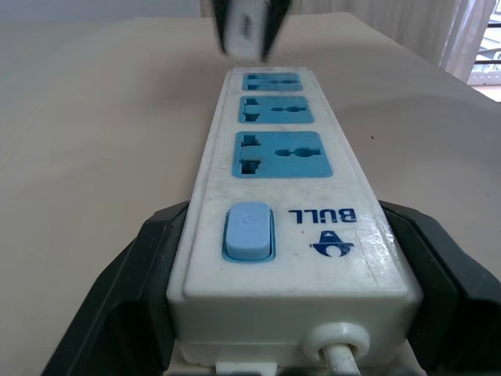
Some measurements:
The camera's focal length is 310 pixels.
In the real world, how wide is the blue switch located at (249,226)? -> 1.1 centimetres
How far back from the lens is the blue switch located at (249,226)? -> 7.7 centimetres
